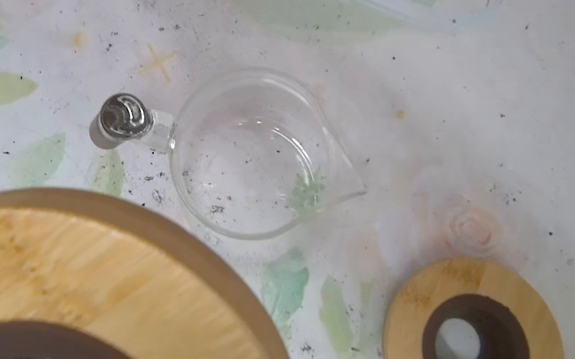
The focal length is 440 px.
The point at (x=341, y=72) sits 0.33 meters from the camera.
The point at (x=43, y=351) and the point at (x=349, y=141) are 0.26 meters apart.
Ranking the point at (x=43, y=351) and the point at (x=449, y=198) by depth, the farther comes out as the point at (x=449, y=198).
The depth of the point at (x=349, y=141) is 0.32 meters.
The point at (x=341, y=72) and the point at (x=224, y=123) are 0.09 meters apart.
